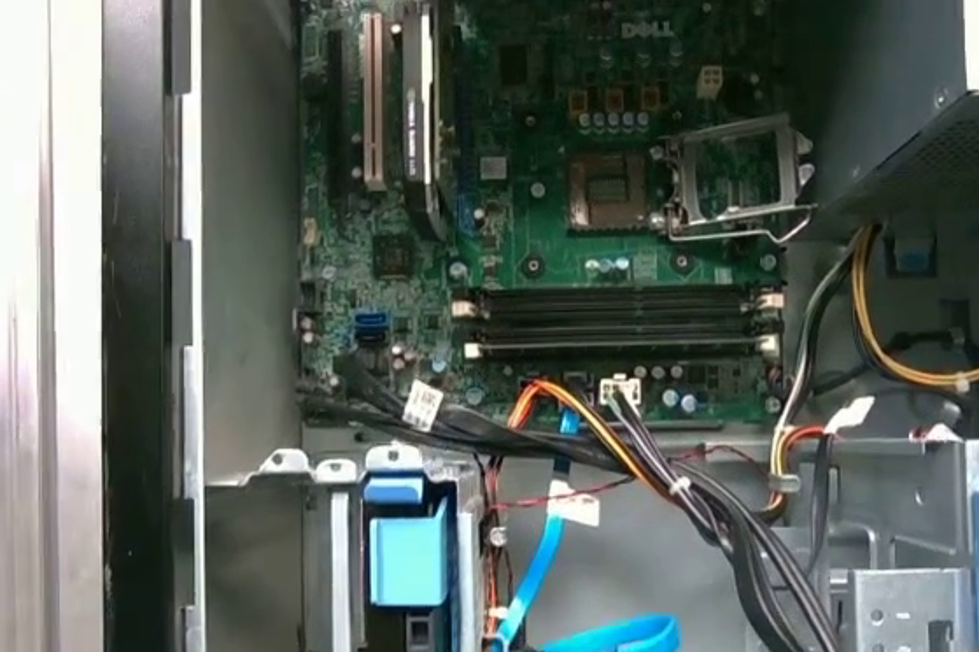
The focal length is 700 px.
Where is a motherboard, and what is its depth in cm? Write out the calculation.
Location: (554, 183)
Opposite edges: (303, 204), (799, 211)
Apparent span = √((799 − 303)² + (211 − 204)²) = 496 px
Real span ≈ 24.5 cm
Distance from the camera = focal length × real span / apparent span = 700 × 24.5 / 496 = 34.6 cm
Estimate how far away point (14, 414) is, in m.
0.38
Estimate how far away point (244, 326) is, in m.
0.29
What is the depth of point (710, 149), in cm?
34.7
